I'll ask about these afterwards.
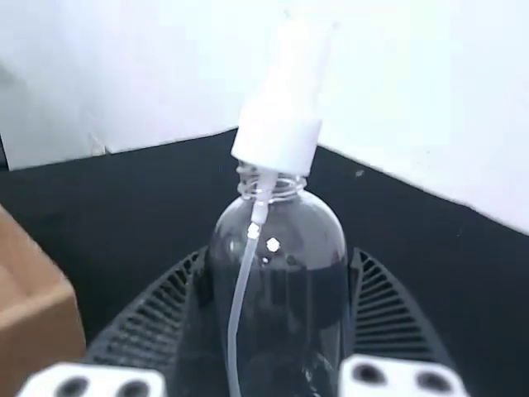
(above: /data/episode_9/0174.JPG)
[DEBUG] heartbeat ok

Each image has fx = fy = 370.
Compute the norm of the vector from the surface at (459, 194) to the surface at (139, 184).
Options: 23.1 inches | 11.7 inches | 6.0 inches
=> 11.7 inches
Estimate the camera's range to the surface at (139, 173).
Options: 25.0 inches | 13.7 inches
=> 13.7 inches
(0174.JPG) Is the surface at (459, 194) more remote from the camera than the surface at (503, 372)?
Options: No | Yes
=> Yes
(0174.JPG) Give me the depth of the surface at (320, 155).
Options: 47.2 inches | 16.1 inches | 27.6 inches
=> 16.1 inches
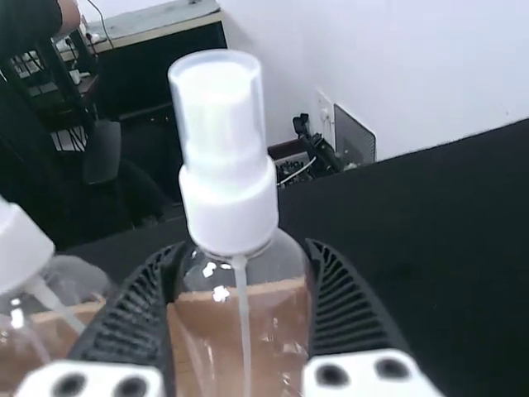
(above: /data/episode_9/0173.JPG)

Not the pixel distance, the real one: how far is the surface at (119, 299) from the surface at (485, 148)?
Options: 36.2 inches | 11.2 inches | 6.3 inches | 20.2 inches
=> 11.2 inches
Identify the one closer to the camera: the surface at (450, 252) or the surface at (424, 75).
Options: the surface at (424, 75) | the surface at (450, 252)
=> the surface at (450, 252)
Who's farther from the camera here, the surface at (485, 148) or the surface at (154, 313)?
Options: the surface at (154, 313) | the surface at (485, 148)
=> the surface at (485, 148)
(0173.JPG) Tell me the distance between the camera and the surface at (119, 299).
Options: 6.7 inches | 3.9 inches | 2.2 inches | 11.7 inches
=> 3.9 inches
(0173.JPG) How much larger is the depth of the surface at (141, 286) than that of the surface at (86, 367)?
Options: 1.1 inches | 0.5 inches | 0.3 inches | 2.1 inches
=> 1.1 inches
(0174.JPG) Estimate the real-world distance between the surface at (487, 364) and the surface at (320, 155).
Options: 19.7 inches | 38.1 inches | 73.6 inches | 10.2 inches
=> 10.2 inches
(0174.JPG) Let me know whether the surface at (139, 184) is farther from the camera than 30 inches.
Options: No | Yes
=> No
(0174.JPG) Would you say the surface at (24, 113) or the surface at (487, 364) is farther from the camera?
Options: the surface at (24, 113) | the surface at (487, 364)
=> the surface at (24, 113)
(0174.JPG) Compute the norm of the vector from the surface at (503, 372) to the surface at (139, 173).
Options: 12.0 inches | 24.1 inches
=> 12.0 inches
